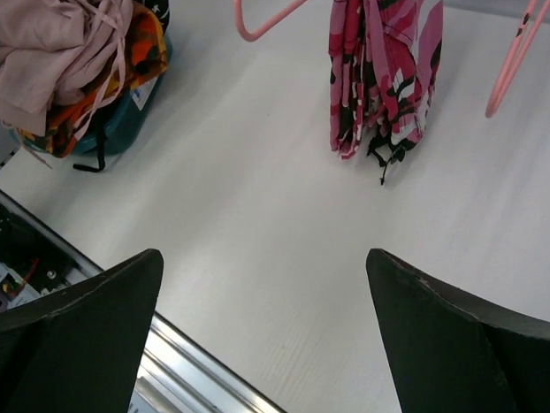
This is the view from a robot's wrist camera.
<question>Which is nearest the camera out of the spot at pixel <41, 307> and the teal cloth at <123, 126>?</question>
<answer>spot at pixel <41, 307></answer>
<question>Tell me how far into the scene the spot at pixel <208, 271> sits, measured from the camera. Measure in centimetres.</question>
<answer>50.4</answer>
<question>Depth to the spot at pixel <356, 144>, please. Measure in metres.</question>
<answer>0.464</answer>
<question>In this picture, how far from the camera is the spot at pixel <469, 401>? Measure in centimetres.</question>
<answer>7.5</answer>
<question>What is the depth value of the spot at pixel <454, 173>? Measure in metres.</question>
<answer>0.485</answer>
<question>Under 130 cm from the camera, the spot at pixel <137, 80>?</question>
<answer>yep</answer>
